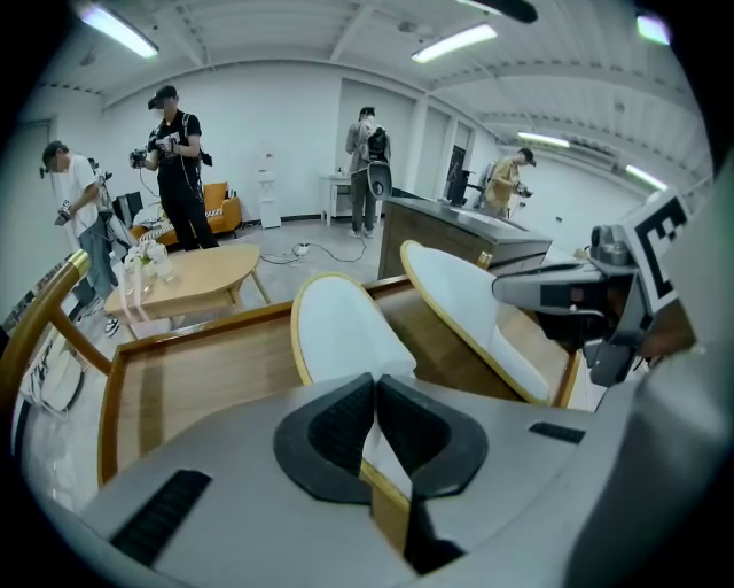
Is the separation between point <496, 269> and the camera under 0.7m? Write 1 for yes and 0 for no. 1
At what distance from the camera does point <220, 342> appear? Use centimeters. 15.8cm or so.
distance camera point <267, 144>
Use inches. 72.3in or so.
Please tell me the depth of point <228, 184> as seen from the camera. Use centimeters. It's about 191.5cm away.
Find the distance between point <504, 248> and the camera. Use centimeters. Looks like 36.7cm.
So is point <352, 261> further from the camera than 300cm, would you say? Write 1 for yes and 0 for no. 0
